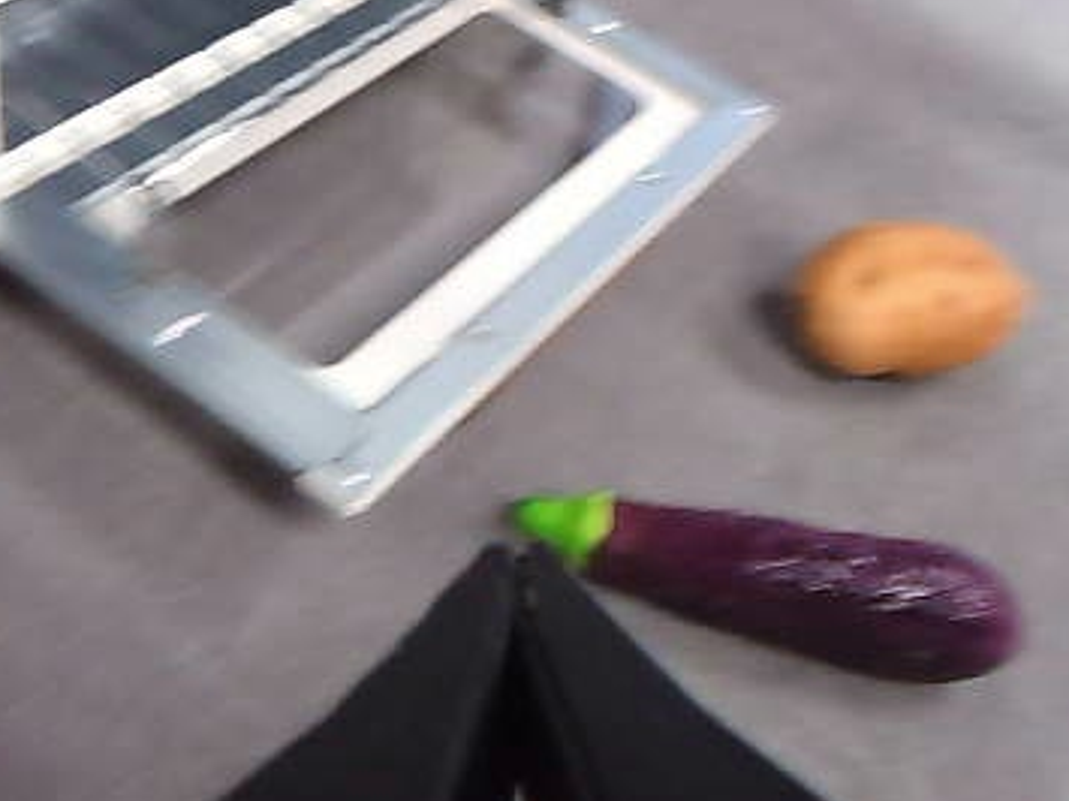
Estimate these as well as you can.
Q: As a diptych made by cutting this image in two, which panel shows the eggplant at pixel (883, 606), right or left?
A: Right
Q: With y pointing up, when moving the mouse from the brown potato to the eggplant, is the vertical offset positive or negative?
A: Negative
